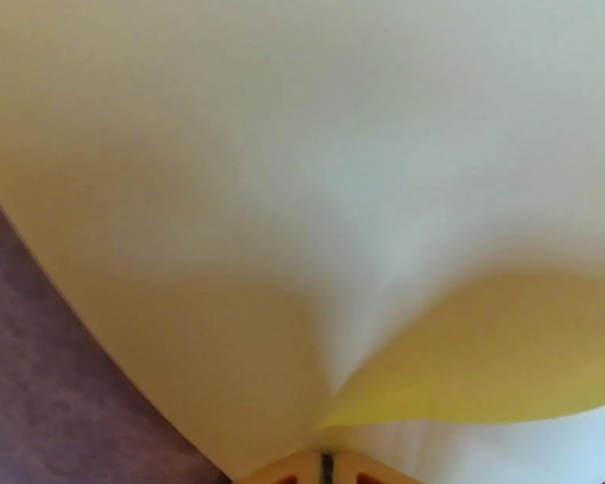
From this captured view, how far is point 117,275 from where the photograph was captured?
2.15 inches

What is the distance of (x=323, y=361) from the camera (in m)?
0.074

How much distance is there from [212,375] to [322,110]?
0.037m

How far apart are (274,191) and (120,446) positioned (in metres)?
0.041

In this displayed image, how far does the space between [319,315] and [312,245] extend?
0.010 metres

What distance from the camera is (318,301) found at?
0.228 feet

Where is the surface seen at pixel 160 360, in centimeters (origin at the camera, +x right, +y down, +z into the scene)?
(-1.7, 1.5, 6.3)

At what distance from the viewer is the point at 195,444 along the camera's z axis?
7.3 centimetres

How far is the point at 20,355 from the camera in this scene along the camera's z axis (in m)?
0.051

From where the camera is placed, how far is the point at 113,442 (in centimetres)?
6.4

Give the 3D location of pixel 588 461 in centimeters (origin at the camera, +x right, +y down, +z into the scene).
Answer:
(6.9, 5.5, 10.5)

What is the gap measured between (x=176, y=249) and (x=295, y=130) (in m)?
0.019

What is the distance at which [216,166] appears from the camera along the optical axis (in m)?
0.056

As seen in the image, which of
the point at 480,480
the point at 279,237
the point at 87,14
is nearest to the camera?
the point at 87,14

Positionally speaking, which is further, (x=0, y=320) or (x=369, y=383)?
(x=369, y=383)

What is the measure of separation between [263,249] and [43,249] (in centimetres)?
2.6

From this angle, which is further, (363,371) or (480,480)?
(480,480)

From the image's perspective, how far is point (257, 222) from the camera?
61 millimetres

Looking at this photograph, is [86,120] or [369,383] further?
[369,383]

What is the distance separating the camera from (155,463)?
7.0cm

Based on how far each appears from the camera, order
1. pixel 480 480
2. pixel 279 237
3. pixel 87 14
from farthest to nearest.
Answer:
1. pixel 480 480
2. pixel 279 237
3. pixel 87 14

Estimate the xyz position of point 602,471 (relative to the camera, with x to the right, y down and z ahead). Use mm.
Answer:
(75, 60, 107)
